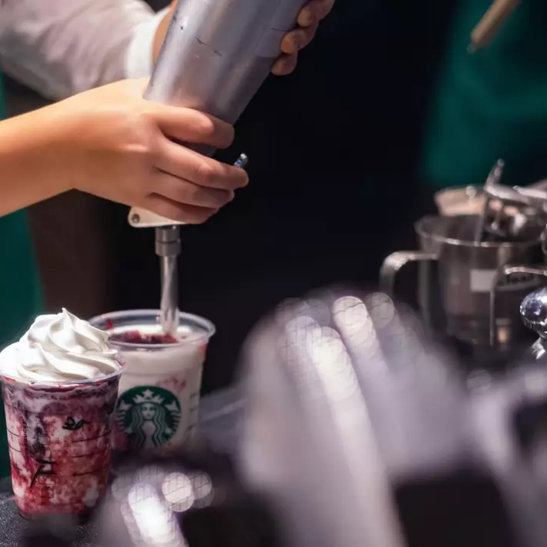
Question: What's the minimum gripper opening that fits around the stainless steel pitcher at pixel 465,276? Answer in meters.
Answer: roughly 0.125m

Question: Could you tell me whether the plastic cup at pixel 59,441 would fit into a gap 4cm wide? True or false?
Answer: False.

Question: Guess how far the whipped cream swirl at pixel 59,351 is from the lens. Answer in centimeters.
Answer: Somewhere near 115.1cm.

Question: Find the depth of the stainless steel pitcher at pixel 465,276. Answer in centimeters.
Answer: The depth is 146.0cm.

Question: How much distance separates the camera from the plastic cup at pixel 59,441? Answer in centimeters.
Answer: Depth: 114.5cm.

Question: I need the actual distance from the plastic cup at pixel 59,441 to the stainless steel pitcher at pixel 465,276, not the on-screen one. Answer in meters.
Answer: Around 0.489m.

